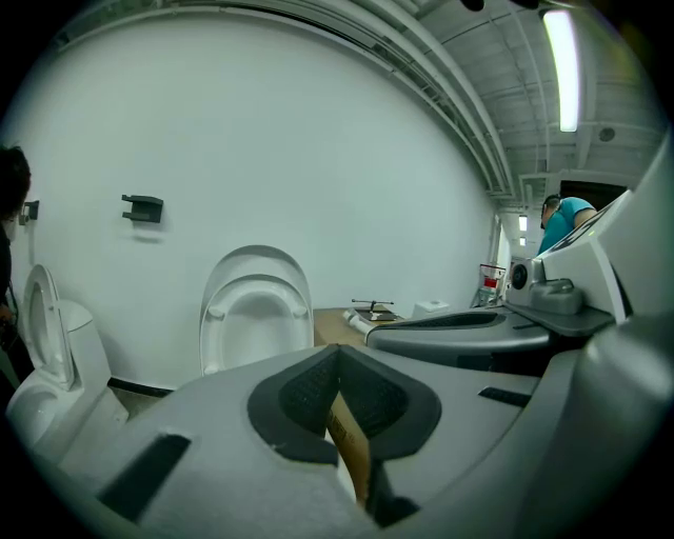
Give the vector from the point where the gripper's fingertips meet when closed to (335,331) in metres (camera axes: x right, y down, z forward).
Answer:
(-0.014, 0.237, 0.574)

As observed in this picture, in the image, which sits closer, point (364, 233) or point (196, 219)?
point (196, 219)

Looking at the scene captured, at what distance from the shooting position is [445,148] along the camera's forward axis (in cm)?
132.9

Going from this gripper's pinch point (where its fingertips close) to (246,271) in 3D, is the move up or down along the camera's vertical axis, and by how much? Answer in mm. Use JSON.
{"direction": "up", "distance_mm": 39}

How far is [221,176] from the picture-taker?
577 mm

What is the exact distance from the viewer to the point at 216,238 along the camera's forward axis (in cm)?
61.7

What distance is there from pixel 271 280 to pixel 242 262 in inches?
4.96

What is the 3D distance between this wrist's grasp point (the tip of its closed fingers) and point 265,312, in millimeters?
472

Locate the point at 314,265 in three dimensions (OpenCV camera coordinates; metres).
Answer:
(-0.120, -0.005, 0.848)

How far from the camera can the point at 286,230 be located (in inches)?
29.89

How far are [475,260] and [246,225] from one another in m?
2.931

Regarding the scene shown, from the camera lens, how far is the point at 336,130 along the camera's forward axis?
779 mm

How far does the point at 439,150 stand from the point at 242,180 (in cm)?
183.8

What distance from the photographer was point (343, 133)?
80.3 cm

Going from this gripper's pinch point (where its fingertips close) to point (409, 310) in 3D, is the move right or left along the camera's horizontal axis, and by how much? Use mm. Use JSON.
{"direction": "right", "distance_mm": 622}

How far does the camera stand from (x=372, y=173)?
0.937 m

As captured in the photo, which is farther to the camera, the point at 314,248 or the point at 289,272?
the point at 314,248

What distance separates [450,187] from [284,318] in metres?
1.981

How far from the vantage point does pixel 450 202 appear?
144.4 cm

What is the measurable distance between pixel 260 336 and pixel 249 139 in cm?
88.4

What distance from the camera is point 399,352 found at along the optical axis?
72 millimetres

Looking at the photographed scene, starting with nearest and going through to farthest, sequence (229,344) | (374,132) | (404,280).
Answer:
1. (229,344)
2. (374,132)
3. (404,280)

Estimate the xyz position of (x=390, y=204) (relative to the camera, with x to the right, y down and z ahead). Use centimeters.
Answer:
(37.3, -43.3, 103.9)

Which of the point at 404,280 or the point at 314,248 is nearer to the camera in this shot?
the point at 314,248

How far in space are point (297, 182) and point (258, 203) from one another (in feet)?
0.734

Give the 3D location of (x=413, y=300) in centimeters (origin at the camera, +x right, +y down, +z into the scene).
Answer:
(67.2, 29.8, 130.0)

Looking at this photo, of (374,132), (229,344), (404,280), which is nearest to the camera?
(229,344)
